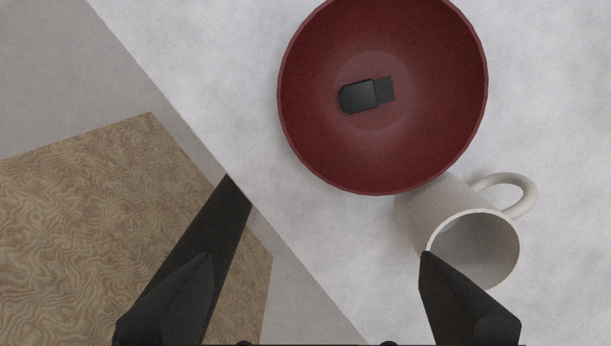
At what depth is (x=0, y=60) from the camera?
1.13 m

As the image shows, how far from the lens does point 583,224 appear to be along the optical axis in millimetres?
380

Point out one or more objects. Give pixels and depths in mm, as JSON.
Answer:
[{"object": "bowl", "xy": [398, 129], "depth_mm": 348}, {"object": "plug", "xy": [366, 94], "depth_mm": 326}, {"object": "mug", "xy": [469, 235], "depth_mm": 346}]

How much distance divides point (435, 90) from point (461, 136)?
48 millimetres

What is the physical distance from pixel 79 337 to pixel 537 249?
0.59 m

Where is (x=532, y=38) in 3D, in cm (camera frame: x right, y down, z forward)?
(19.7, -11.7, 33.0)

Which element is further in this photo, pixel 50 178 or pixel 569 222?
pixel 50 178

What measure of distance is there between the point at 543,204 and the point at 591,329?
0.17 meters

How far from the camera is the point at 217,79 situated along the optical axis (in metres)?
0.34

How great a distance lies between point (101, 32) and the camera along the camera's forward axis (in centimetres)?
111.2

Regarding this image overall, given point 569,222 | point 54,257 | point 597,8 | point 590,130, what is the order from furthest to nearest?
point 54,257 → point 569,222 → point 590,130 → point 597,8

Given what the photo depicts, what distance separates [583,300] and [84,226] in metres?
0.73

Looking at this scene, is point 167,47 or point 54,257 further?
point 54,257

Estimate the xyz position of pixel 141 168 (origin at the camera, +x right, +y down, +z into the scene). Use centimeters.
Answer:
(-40.4, -1.2, 93.7)

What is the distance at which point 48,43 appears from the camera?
44.13 inches

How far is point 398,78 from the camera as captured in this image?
0.34m

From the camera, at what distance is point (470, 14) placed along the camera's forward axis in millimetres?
325

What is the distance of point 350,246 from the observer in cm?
38.7
